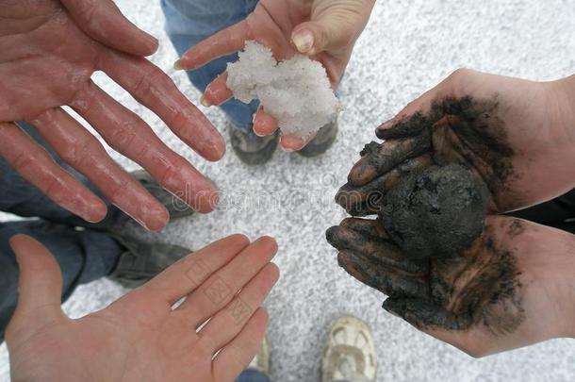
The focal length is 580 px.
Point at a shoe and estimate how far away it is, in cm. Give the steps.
Pixel: (143, 260)
Opposite edges: (108, 275), (188, 249)
Span in the image = √((188 − 108)² + (275 − 249)²) = 84 px
Real span ≈ 14.0 cm
Depth = focal length × real span ÷ span in the image = 580 × 14.0 ÷ 84 = 96.7 cm
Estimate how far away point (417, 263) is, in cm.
72.1
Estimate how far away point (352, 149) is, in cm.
102.8
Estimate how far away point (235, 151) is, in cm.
103.0
